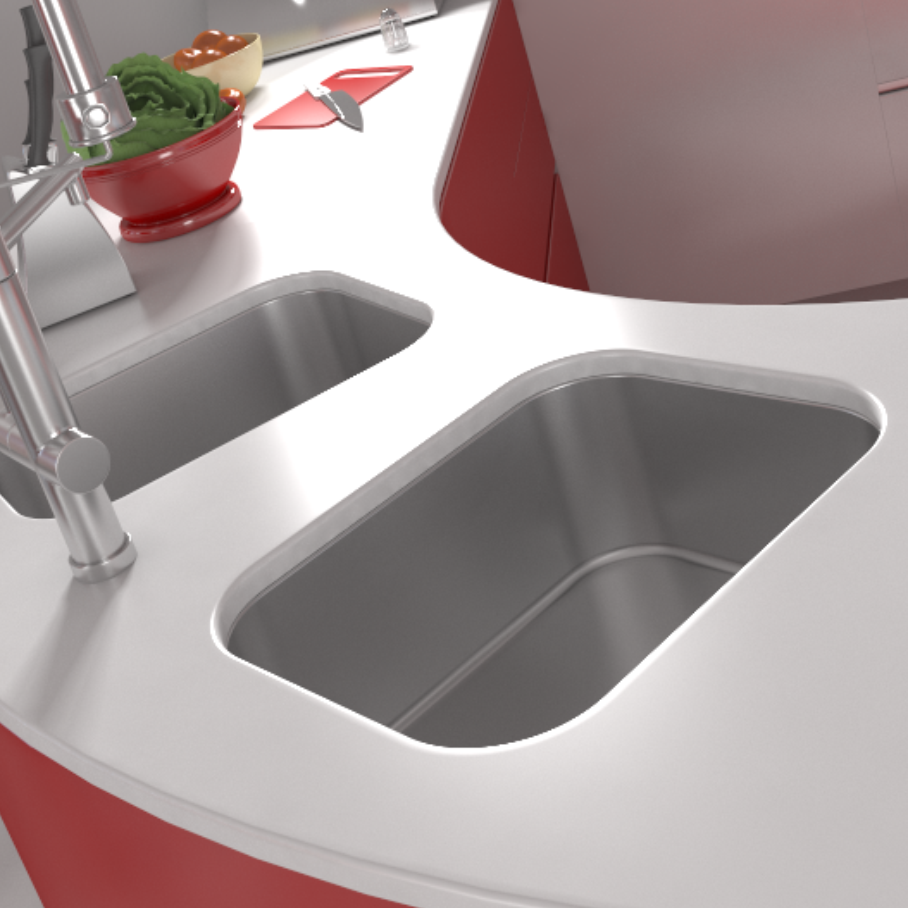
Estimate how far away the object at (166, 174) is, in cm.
190.1
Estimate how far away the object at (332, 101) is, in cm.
220.4
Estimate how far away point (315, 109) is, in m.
2.26
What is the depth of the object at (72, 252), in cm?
169.0
